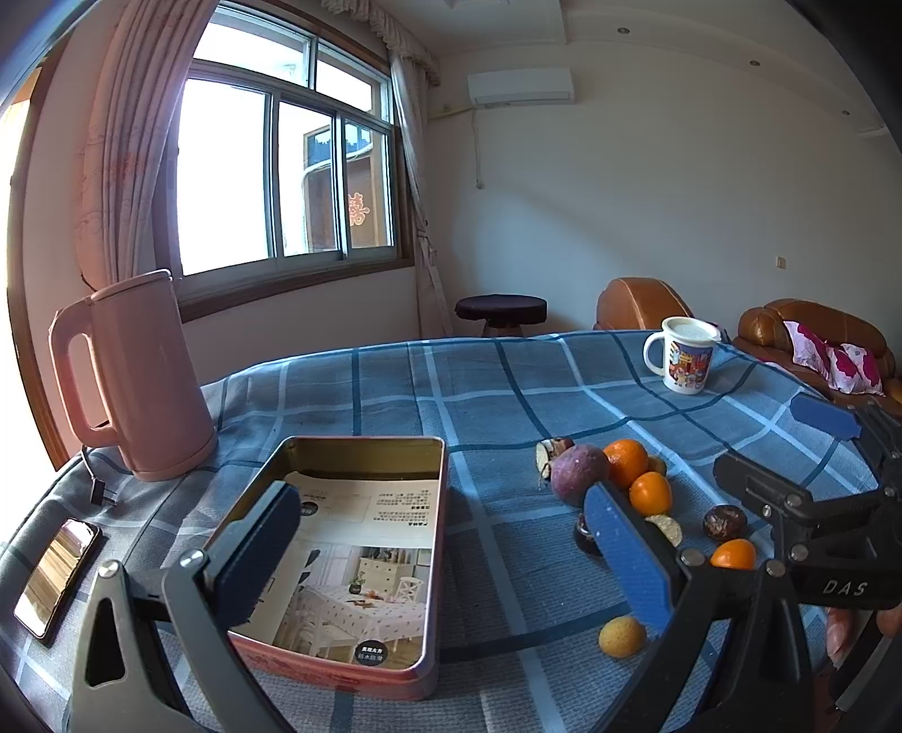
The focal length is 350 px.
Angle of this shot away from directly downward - 70 degrees
